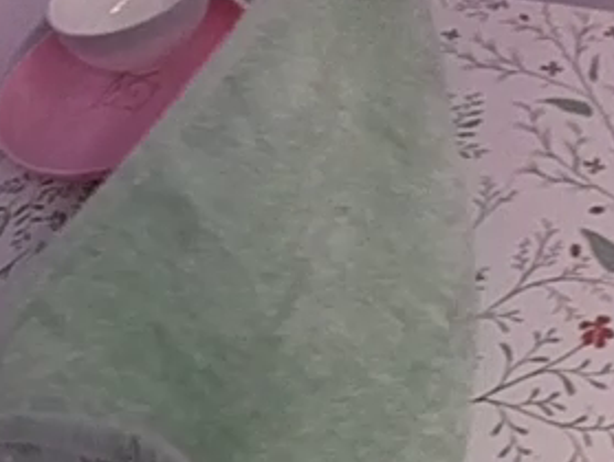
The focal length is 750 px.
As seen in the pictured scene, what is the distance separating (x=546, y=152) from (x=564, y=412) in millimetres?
162

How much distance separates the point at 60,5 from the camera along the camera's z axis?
0.501 m

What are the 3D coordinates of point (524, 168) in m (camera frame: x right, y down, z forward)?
(0.126, -0.037, 0.421)

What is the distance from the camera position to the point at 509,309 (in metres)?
0.368

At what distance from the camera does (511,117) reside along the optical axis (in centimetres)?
44.7

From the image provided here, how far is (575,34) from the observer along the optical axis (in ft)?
1.593

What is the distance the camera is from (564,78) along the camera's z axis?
461mm

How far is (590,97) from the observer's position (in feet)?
1.468

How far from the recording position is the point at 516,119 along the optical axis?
44.6 cm

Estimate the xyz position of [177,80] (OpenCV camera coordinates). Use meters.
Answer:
(-0.090, -0.107, 0.516)

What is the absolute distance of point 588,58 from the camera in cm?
47.0

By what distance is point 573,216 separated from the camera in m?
0.395

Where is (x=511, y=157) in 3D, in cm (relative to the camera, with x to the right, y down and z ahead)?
(12.0, -4.4, 42.8)
